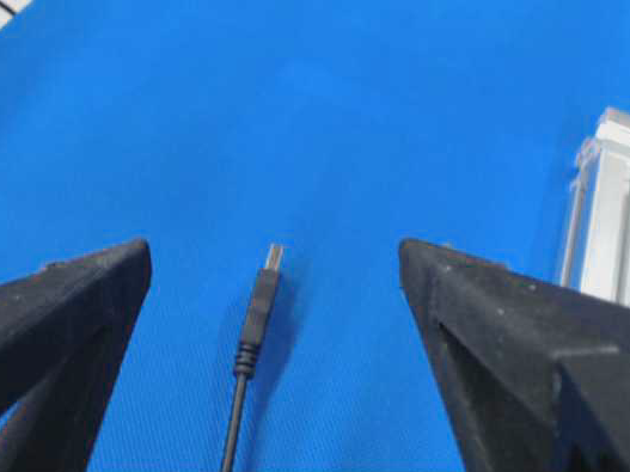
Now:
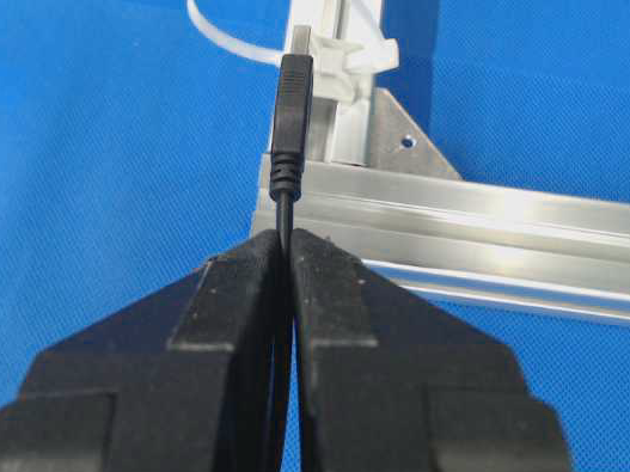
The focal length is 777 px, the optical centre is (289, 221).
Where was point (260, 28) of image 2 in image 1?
out of view
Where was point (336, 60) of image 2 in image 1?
out of view
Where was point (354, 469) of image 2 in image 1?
on the gripper
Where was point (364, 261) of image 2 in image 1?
out of view
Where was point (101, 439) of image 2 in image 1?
on the gripper
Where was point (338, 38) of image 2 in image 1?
out of view
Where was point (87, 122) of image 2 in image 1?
out of view
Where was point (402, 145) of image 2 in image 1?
out of view
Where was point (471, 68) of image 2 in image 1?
out of view
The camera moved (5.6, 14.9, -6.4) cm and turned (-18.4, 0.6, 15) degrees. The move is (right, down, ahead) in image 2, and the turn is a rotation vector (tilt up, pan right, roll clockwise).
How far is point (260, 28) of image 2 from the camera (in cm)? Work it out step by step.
In image 1: out of view, so can't triangulate
Estimated depth ~ 27.3 cm
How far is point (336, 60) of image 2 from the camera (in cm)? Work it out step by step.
In image 1: out of view, so can't triangulate
Estimated depth ~ 22.7 cm
